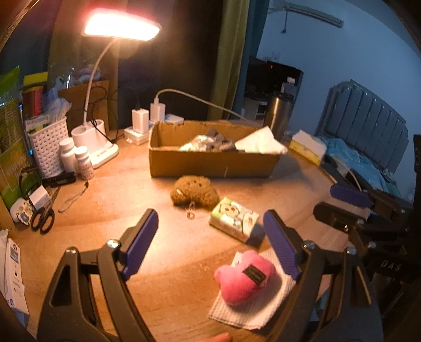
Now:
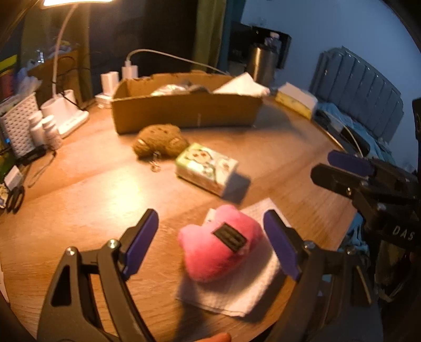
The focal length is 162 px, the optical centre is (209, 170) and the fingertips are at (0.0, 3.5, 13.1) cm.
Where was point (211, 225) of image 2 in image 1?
[241, 266]
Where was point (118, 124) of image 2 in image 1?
[153, 169]
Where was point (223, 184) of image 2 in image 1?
[248, 234]
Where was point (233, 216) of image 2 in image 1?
[256, 259]
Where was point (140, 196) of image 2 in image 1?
[178, 239]
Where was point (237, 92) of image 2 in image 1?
[260, 150]
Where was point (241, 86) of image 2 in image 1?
[262, 140]
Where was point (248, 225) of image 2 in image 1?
[266, 266]
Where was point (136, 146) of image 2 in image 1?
[175, 195]
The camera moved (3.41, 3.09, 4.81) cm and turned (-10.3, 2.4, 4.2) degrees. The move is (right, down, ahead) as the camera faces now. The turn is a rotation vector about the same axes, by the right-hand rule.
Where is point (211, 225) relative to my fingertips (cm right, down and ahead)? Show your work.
Same point in image 1: (241, 266)
Lens distortion: too large to triangulate
Estimated depth ≈ 12.8 cm
Right of the camera ≈ 0.2 cm
Down from the camera ≈ 4.6 cm
Offset = (right, down, depth) - fingertips = (0.2, 4.6, 12.8) - (0.0, 3.5, 13.1) = (0.2, 1.1, -0.3) cm
Would the fingertips close on that exact spot? maybe
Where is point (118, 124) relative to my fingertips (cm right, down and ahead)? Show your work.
Same point in image 1: (153, 169)
Lens distortion: too large to triangulate
Estimated depth ≈ 22.9 cm
Right of the camera ≈ -15.1 cm
Down from the camera ≈ -7.6 cm
Offset = (right, down, depth) - fingertips = (-15.1, -7.6, 22.9) - (0.0, 3.5, 13.1) = (-15.1, -11.1, 9.8) cm
Would the fingertips close on that exact spot? no
